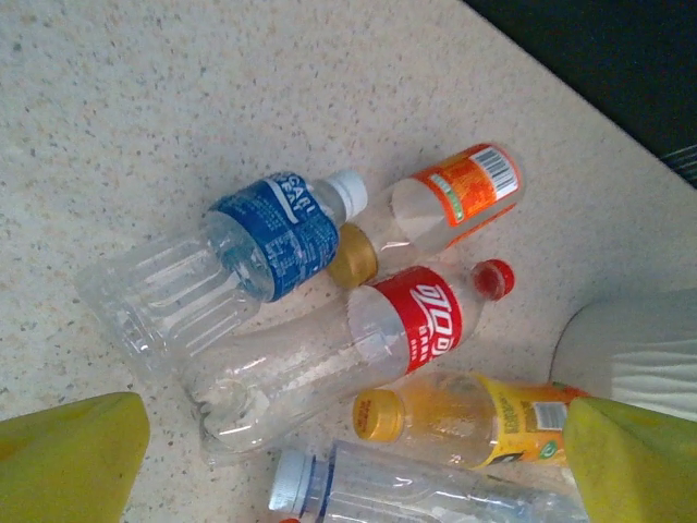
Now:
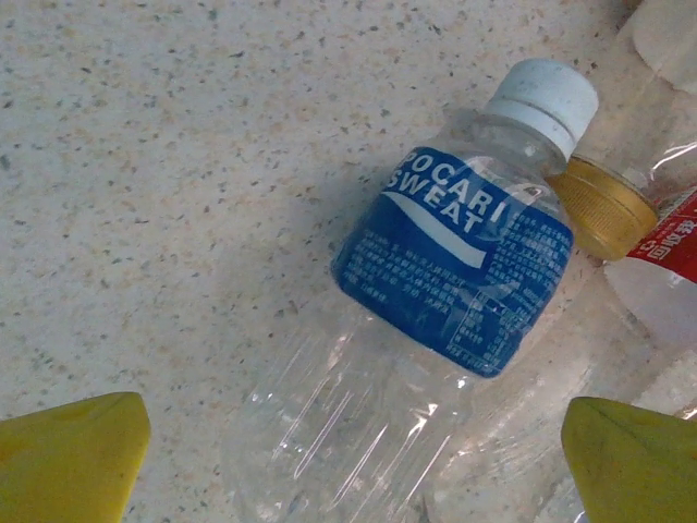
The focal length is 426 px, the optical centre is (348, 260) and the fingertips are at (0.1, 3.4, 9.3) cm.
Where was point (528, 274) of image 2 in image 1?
[314, 238]
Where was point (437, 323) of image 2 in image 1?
[266, 233]
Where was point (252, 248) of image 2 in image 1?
[153, 190]
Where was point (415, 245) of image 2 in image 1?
[269, 199]
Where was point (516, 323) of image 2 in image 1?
[300, 259]
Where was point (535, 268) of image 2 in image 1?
[318, 238]
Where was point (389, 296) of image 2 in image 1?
[247, 213]
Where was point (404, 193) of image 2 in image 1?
[273, 179]
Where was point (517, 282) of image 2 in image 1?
[308, 238]
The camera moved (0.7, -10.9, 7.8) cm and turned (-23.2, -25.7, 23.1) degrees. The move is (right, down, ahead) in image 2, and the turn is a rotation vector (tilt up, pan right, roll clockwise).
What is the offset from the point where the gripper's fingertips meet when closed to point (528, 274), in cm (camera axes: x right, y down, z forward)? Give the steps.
Match in image 1: (314, 238)
Lens distortion: small
With the camera's turn undone = (314, 238) rotated by (23.2, 25.7, -23.1) degrees = (470, 20)
Shift in y = 20 - 274 = -254 px
Pixels from centre = 20 - 260 = -240 px
Depth = (focal length · move down - pixels from centre · move ahead) / shift = (426 · (-10.9) - (-240) · 7.8) / (-254) = (-4643.4 - (-1872)) / (-254) = -2771.4 / (-254) = 10.9 cm
Right of the camera = (x - centre x) · depth / focal length = (528 - 348) · 10.9 / 426 = 4.6 cm
Down from the camera = (y - centre y) · depth / focal length = (274 - 260) · 10.9 / 426 = 0.4 cm
From the fingertips = (right, down, depth) - fingertips = (4.6, 0.4, 10.9) - (0.1, 3.4, 9.3) = (4.5, -3.0, 1.6) cm
Between the fingers? no
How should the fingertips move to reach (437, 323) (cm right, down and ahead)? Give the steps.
Match in image 1: (266, 233)
Lens distortion: small
With the camera's turn undone = (266, 233) rotated by (23.2, 25.7, -23.1) degrees = (416, 44)
Shift in y = 44 - 323 = -279 px
Pixels from centre = 44 - 260 = -216 px
Depth = (focal length · move down - pixels from centre · move ahead) / shift = (426 · (-10.9) - (-216) · 7.8) / (-279) = (-4643.4 - (-1684.8)) / (-279) = -2958.6 / (-279) = 10.6 cm
Right of the camera = (x - centre x) · depth / focal length = (437 - 348) · 10.6 / 426 = 2.2 cm
Down from the camera = (y - centre y) · depth / focal length = (323 - 260) · 10.6 / 426 = 1.6 cm
From the fingertips = (right, down, depth) - fingertips = (2.2, 1.6, 10.6) - (0.1, 3.4, 9.3) = (2.1, -1.8, 1.3) cm
Between the fingers? no
